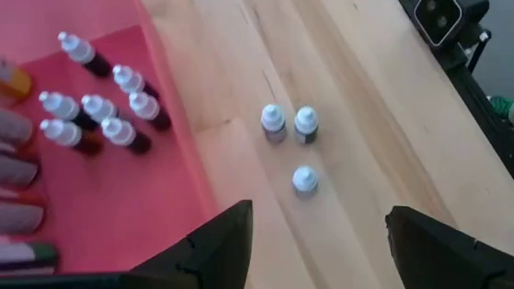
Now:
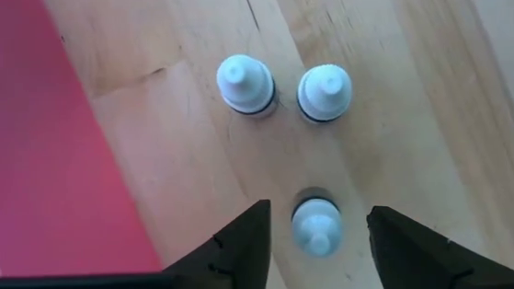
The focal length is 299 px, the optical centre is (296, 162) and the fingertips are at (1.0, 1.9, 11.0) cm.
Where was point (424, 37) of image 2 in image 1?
[348, 91]
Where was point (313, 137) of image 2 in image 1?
[304, 152]
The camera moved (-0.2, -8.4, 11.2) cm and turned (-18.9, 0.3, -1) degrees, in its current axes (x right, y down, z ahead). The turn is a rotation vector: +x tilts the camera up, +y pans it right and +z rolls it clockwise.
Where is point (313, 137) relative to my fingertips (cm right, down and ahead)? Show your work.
Same point in image 1: (304, 152)
Lens distortion: small
With the camera's turn undone = (304, 152) rotated by (18.9, -0.3, 1) degrees = (304, 48)
Parallax in y = 48 - 137 = -89 px
Pixels from centre = 48 - 162 = -114 px
Depth = (focal length * move down - pixels from centre * move ahead) / parallax = (299 * (-8.4) - (-114) * 11.2) / (-89) = (-2511.6 - (-1276.8)) / (-89) = -1234.8 / (-89) = 13.9 cm
Right of the camera = (x - centre x) * depth / focal length = (313 - 296) * 13.9 / 299 = 0.8 cm
Down from the camera = (y - centre y) * depth / focal length = (137 - 162) * 13.9 / 299 = -1.2 cm
From the fingertips = (right, down, depth) - fingertips = (0.8, -1.2, 13.9) - (1.0, 1.9, 11.0) = (-0.2, -3.1, 2.9) cm
Between the fingers? no
